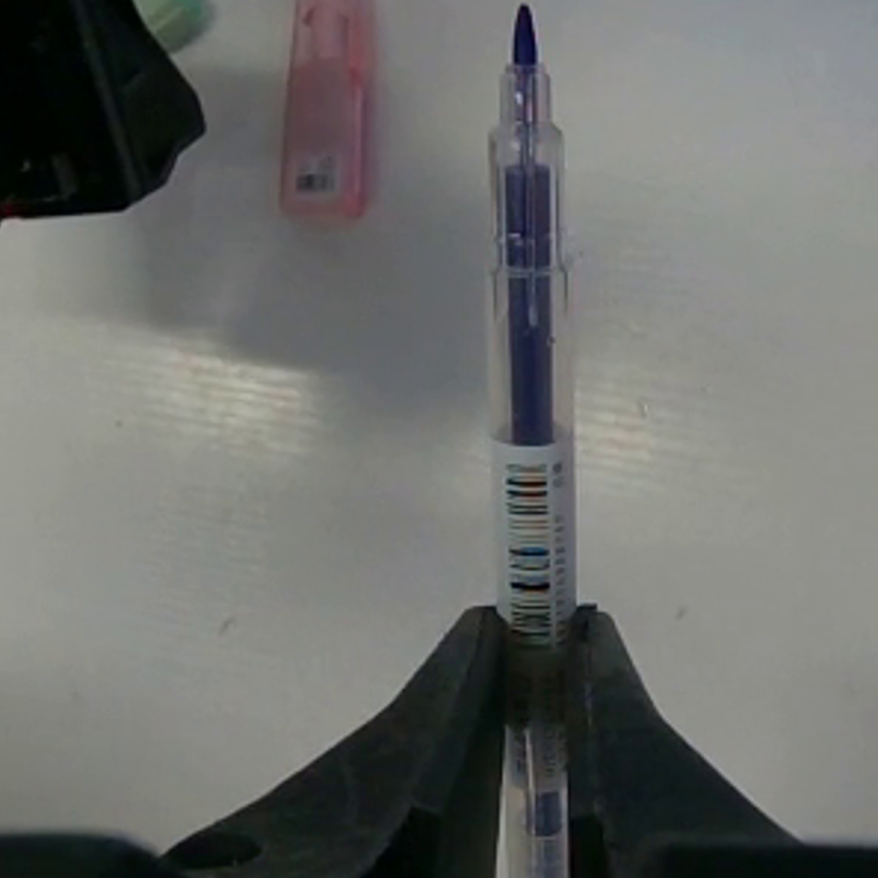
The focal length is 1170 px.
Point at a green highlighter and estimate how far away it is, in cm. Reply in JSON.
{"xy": [172, 4], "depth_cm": 37.0}
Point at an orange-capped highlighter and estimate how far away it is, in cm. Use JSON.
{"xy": [329, 78], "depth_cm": 35.9}
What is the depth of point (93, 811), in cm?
37.8
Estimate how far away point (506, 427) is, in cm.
13.3
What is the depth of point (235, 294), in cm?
37.5
